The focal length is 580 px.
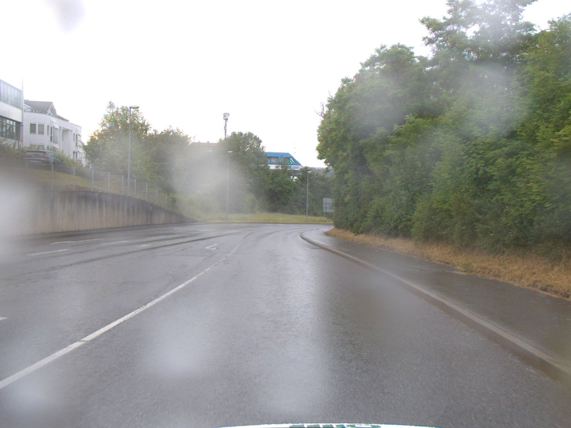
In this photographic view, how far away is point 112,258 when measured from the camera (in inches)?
717

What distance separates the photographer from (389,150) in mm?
27375

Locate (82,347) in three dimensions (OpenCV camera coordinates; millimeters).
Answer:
(-2303, 1448, 6644)

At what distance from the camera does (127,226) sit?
39577 mm

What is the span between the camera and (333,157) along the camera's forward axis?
45882mm

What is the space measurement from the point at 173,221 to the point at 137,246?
87.5ft

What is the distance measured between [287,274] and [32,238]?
15.5 metres

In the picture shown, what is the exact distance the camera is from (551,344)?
6.26 m

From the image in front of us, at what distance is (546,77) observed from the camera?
43.6 ft

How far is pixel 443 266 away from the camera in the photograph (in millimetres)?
15567

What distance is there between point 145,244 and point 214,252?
5378 millimetres

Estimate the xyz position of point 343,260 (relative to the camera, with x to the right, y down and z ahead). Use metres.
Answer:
(1.97, 1.48, 19.39)

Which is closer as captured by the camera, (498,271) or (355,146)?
(498,271)

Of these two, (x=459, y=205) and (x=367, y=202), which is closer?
(x=459, y=205)

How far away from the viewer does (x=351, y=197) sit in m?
39.0

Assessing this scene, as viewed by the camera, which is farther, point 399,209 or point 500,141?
point 399,209

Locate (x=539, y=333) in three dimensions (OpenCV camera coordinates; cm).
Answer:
(300, 135, 671)

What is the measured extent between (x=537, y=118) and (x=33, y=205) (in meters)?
21.7

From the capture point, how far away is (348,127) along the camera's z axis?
3683cm

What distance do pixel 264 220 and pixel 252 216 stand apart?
5.69 ft

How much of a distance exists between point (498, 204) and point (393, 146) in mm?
12956

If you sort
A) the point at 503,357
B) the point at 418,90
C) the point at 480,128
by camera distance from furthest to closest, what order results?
the point at 418,90 → the point at 480,128 → the point at 503,357

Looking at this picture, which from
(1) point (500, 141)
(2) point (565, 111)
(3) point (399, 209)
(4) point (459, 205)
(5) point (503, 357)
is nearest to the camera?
(5) point (503, 357)
